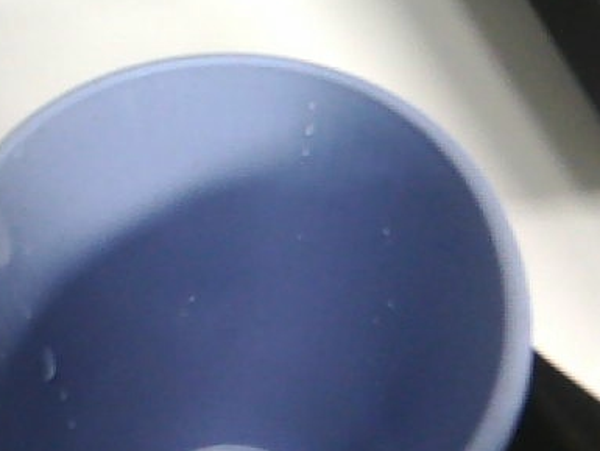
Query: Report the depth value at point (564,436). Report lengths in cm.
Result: approx. 8.5 cm
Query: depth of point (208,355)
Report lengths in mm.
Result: approx. 159 mm
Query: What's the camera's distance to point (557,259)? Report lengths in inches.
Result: approx. 14.9 in
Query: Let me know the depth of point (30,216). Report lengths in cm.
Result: approx. 11.0 cm
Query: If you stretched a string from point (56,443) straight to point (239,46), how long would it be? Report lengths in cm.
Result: approx. 25.5 cm
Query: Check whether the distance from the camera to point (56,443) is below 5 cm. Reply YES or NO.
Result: NO
